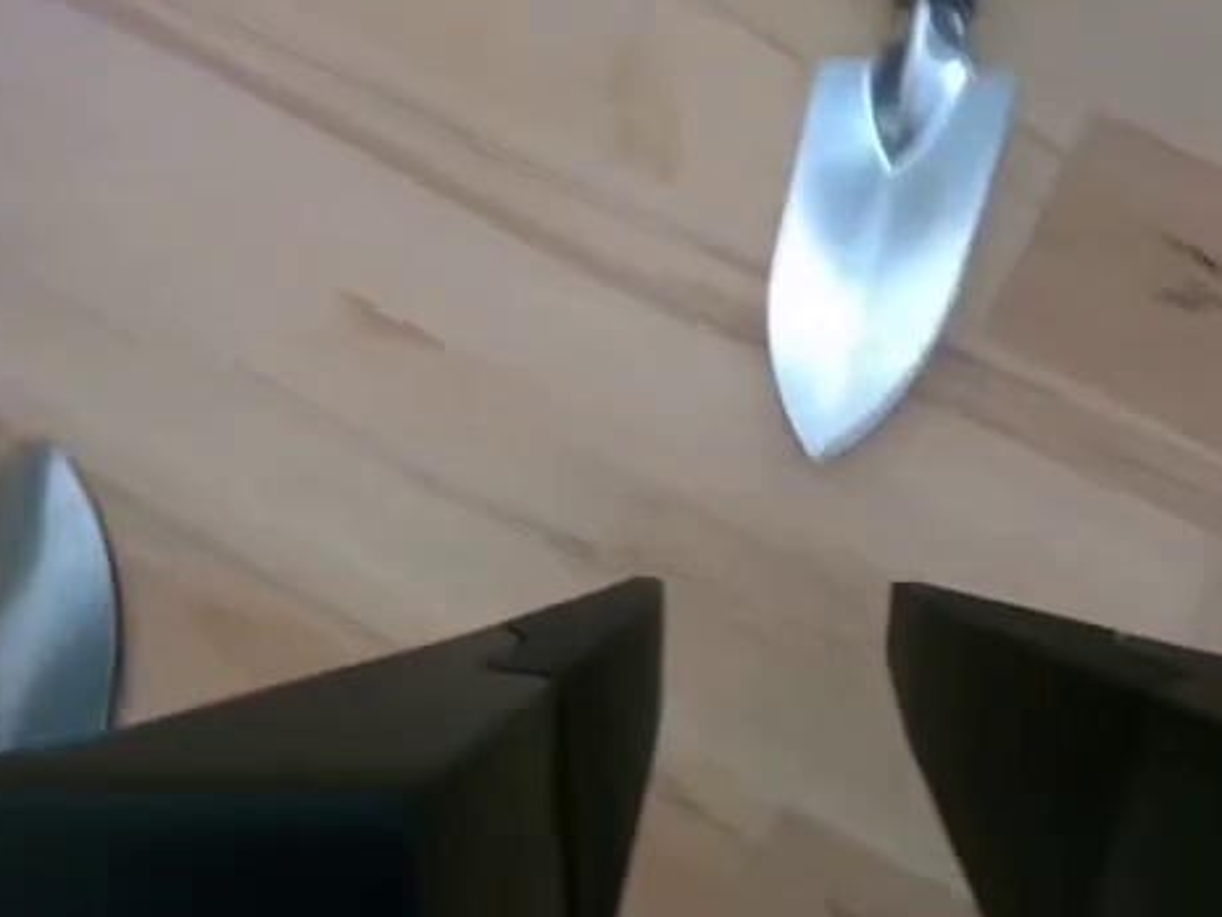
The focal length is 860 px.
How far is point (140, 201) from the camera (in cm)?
16.2
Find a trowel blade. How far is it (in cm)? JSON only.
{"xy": [880, 233], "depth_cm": 14.7}
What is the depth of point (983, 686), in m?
0.08
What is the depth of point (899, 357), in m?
0.15
